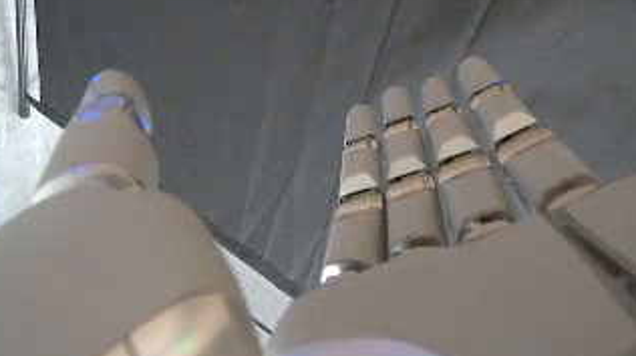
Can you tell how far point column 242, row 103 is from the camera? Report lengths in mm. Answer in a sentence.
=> I'd say 757 mm.
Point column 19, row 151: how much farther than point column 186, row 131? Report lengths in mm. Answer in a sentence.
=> That's about 342 mm.
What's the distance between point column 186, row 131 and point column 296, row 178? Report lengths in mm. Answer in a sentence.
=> The distance is about 246 mm.
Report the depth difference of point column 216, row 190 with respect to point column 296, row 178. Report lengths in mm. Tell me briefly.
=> By about 116 mm.
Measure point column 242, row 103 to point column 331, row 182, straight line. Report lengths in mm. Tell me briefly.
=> Best guess: 195 mm.
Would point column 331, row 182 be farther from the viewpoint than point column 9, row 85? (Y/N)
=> N.
